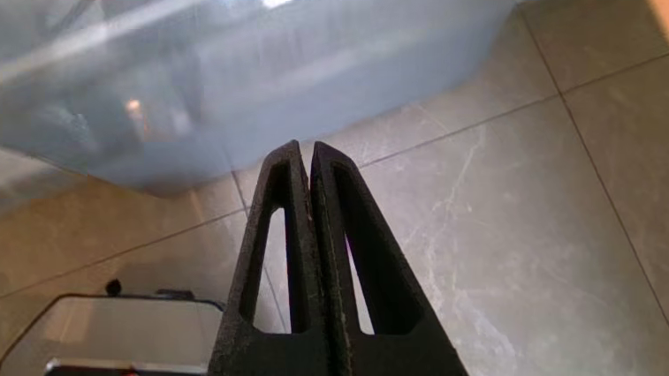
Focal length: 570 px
Operator: Depth to pixel (361, 80), please.
Options: 163.1 centimetres | 322.4 centimetres | 637.1 centimetres | 82.5 centimetres
Robot: 82.5 centimetres
Operator: Depth to the beige tiled floor at (575, 230), please.
Options: 103.5 centimetres | 69.8 centimetres | 47.1 centimetres | 31.8 centimetres
Robot: 103.5 centimetres
Operator: Depth to pixel (635, 69), please.
Options: 43.3 centimetres | 27.7 centimetres | 106.1 centimetres | 67.8 centimetres
Robot: 106.1 centimetres
Operator: Depth to pixel (257, 120), please.
Options: 82.0 centimetres | 43.0 centimetres | 11.8 centimetres | 22.5 centimetres
Robot: 82.0 centimetres
Operator: Depth to pixel (611, 94), please.
Options: 441.3 centimetres | 216.0 centimetres | 105.7 centimetres
Robot: 105.7 centimetres
